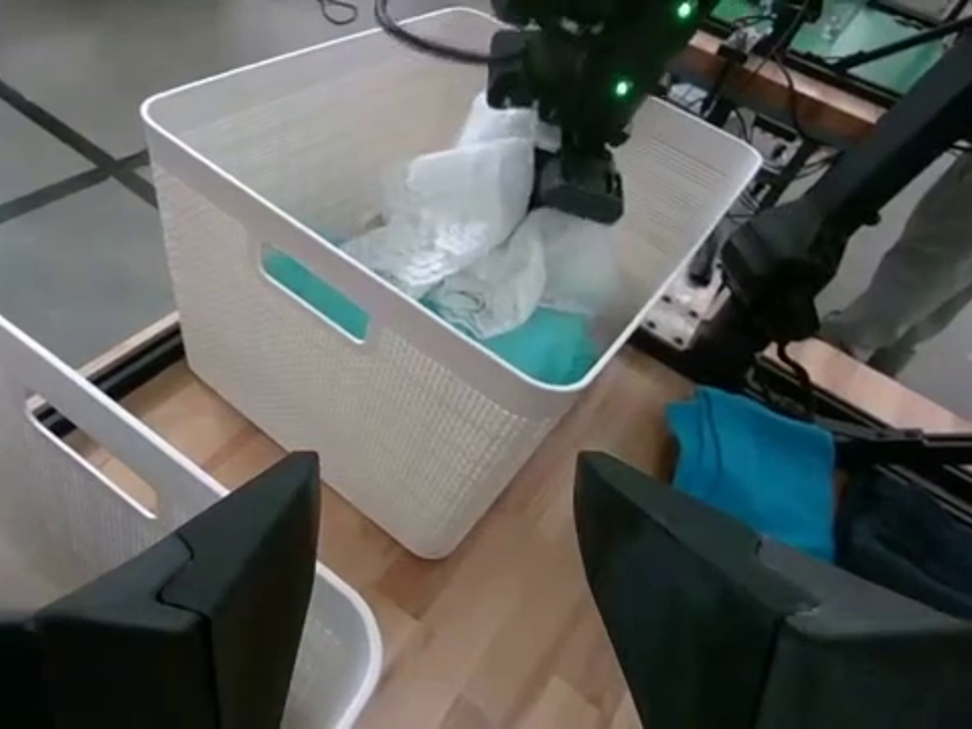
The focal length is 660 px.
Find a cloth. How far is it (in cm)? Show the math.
Location: (758, 456)
Opposite edges: (671, 430), (833, 498)
Size in the image = sqrt((833 - 671)^2 + (498 - 430)^2) = 176 px
Actual size: about 14.0 cm
Depth = focal length * actual size / size in the image = 660 * 14.0 / 176 = 52.5 cm
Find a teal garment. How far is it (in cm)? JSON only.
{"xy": [545, 347], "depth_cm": 48.2}
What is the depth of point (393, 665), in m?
0.414
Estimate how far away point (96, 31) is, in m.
2.854
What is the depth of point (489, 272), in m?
0.460
